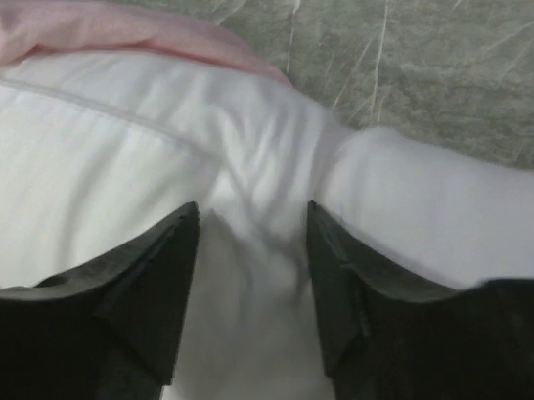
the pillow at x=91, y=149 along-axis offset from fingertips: 1.4 inches
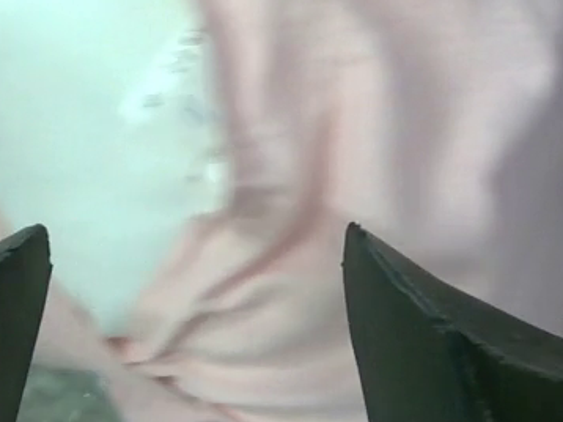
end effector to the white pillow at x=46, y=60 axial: 3.8 inches
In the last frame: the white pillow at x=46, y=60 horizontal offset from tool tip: 2.3 inches left
